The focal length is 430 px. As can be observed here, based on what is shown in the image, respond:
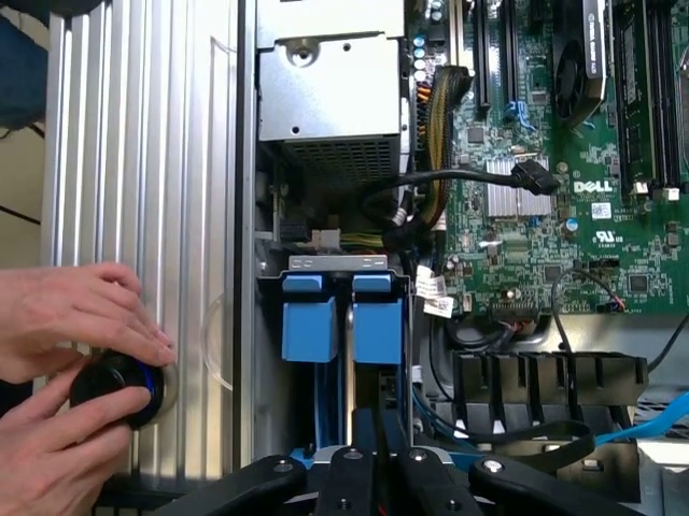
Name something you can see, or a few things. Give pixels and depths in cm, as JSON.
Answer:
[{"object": "drive cage", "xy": [335, 262], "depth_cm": 19.1}, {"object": "black round knob", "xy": [117, 385], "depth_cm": 31.5}]

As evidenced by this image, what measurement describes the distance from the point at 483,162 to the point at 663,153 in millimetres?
125

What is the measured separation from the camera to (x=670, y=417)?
7.54 inches

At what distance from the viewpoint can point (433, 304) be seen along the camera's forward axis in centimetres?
26.2

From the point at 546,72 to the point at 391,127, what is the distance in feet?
0.697

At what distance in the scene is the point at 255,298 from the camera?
0.188m

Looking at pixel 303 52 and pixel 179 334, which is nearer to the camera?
pixel 303 52

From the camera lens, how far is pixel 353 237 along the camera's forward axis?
0.254 meters

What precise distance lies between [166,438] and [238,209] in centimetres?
27.2

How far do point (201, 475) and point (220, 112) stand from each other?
317 mm

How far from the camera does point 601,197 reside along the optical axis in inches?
12.22

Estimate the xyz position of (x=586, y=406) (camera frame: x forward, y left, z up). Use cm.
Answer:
(23.1, -13.4, -8.0)

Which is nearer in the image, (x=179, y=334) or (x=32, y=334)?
(x=32, y=334)

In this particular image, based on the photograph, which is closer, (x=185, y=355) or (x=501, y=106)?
(x=501, y=106)

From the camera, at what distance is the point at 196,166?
379mm

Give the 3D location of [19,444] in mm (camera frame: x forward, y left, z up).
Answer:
(266, 205, -115)

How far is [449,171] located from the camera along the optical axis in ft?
0.771

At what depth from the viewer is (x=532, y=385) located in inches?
9.30
